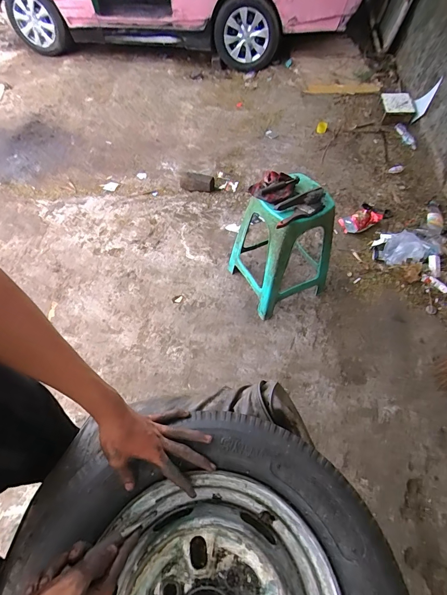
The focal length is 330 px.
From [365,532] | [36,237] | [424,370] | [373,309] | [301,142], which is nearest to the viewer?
[365,532]

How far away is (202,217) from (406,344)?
3.816ft

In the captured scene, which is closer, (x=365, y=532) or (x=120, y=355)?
(x=365, y=532)

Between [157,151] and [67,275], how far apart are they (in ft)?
3.85

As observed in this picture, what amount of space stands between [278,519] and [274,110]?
2.65m

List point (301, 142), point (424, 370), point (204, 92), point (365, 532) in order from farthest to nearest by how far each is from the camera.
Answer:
1. point (204, 92)
2. point (301, 142)
3. point (424, 370)
4. point (365, 532)

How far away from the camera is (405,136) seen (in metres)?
2.06

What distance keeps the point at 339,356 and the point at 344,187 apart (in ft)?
3.39

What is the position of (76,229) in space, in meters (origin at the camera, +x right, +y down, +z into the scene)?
(-0.778, -0.361, 1.717)

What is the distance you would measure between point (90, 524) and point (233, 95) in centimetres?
269.9

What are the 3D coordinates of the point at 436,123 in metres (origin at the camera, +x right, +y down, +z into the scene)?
(1.319, -1.075, 2.011)

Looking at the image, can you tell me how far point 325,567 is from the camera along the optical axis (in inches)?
16.23

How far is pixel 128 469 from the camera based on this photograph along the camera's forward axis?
44.6 cm

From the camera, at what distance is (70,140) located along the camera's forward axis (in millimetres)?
2388

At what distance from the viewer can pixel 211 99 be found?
2447 mm

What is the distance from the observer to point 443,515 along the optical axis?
3.377 feet

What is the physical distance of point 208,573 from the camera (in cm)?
41.6

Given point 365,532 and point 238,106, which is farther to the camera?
point 238,106

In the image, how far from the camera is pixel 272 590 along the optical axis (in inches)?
15.88

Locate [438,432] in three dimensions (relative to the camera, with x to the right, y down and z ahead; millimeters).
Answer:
(762, 478, 1153)

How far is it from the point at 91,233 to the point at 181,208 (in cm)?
51.5

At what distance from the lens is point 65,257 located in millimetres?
1567

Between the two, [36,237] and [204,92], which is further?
[204,92]
